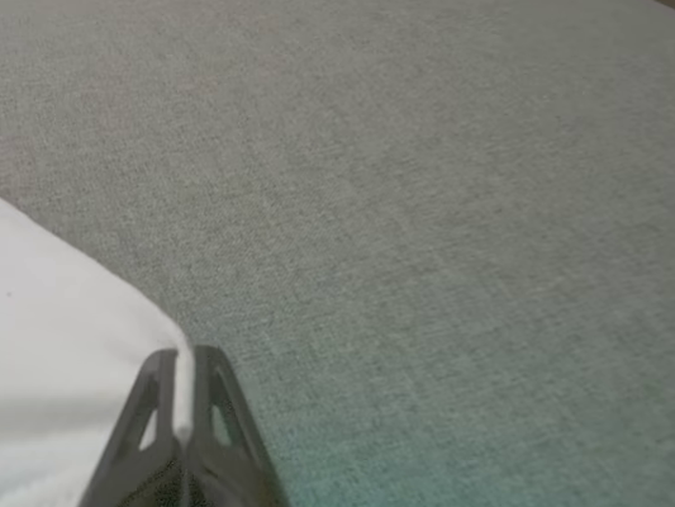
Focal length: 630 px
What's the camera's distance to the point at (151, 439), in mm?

About 79 millimetres

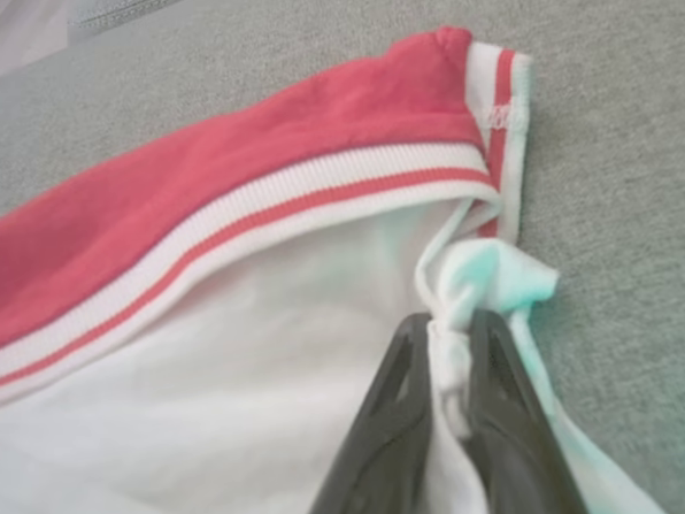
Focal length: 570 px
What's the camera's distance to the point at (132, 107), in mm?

About 204 millimetres

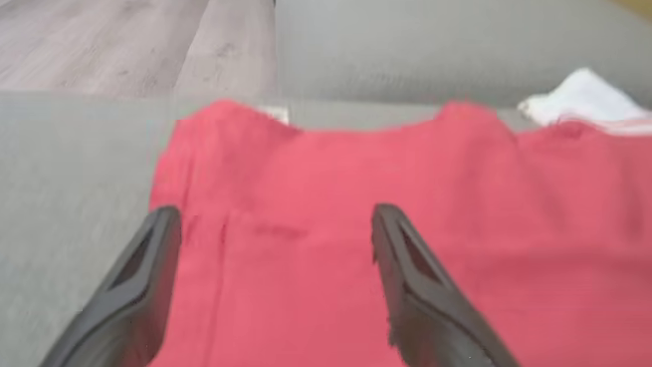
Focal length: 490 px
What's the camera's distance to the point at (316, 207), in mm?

About 229 millimetres

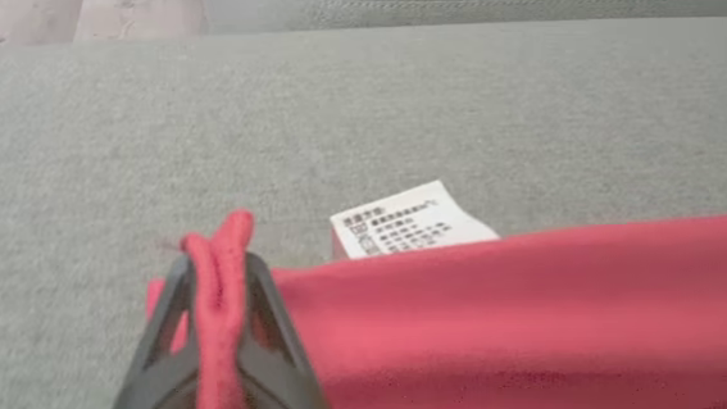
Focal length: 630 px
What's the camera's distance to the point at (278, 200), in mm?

About 193 millimetres

